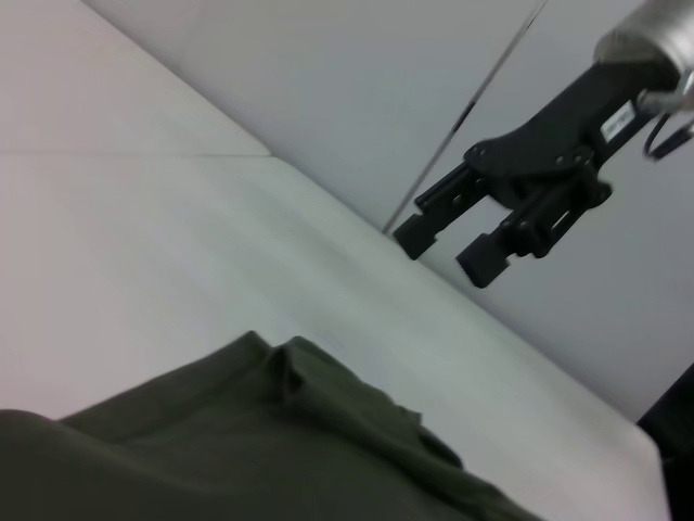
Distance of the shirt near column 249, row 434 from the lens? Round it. 36 cm
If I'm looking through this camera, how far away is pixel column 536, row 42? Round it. 75 cm
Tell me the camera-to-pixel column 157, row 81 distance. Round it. 85 cm
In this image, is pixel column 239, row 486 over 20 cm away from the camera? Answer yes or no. yes
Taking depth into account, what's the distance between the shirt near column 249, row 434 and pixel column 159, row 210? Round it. 25 cm
